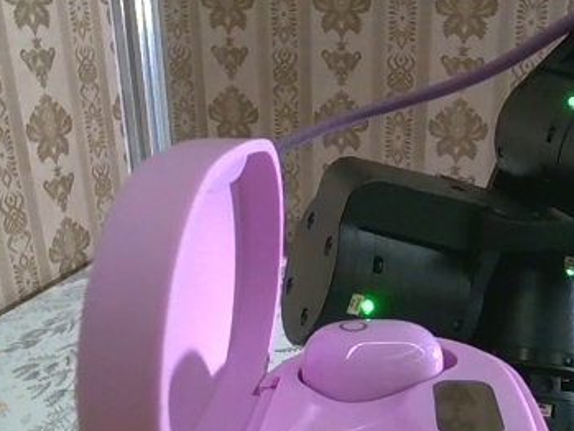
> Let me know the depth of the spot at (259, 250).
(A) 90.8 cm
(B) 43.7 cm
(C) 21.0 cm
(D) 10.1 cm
(D)
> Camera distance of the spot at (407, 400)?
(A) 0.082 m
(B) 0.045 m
(A)
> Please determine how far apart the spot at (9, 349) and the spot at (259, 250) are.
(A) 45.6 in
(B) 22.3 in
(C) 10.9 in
(B)
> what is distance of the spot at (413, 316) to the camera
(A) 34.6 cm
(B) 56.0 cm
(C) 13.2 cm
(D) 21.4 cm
(D)
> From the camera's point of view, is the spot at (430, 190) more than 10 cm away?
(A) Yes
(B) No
(A)
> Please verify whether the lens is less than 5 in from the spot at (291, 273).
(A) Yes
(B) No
(B)
